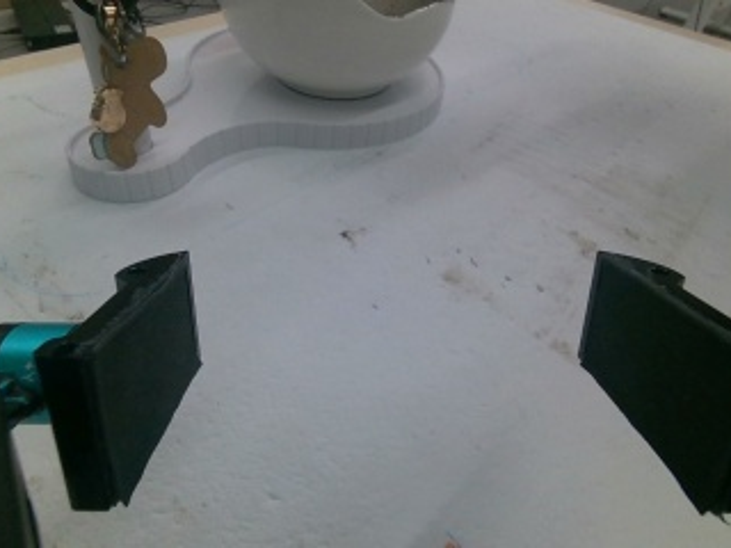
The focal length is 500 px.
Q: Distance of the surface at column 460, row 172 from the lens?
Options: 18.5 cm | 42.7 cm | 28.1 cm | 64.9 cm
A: 28.1 cm
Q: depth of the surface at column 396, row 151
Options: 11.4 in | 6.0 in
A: 11.4 in
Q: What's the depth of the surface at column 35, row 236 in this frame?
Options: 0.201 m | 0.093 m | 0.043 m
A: 0.201 m
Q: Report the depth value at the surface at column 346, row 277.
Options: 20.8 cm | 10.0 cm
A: 20.8 cm
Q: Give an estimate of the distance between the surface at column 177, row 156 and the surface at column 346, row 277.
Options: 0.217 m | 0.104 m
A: 0.104 m
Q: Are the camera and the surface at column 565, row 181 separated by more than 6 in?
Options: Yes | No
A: Yes
